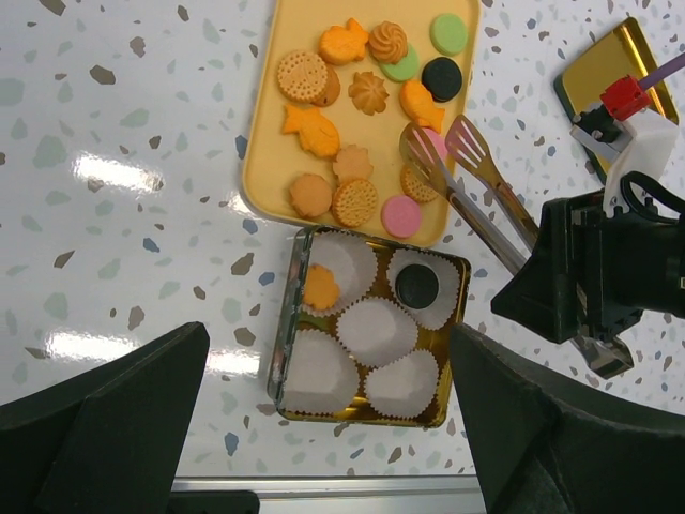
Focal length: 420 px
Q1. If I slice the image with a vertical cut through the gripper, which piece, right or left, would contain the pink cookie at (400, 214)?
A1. right

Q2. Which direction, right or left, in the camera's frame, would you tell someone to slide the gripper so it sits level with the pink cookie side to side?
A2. right

